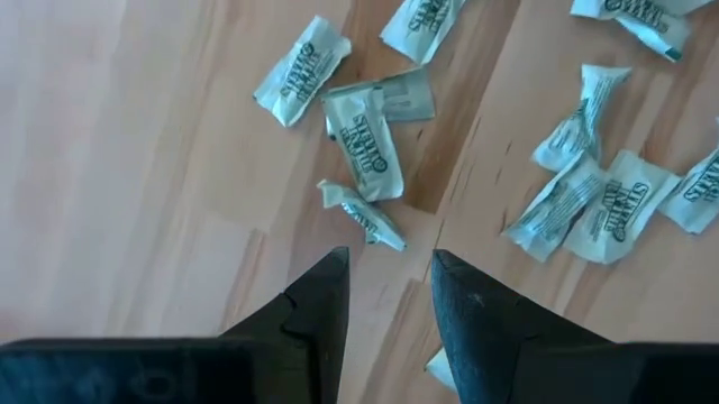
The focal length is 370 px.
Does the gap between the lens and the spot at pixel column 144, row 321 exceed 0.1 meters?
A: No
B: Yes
B: Yes
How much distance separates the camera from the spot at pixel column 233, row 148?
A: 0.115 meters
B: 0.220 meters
B: 0.220 meters
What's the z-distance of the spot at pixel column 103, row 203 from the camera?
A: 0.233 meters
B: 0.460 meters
A: 0.233 meters
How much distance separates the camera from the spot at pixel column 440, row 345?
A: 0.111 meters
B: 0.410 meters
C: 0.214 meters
C: 0.214 meters
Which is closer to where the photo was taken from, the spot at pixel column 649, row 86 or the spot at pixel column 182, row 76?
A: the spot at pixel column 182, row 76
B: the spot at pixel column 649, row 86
B: the spot at pixel column 649, row 86
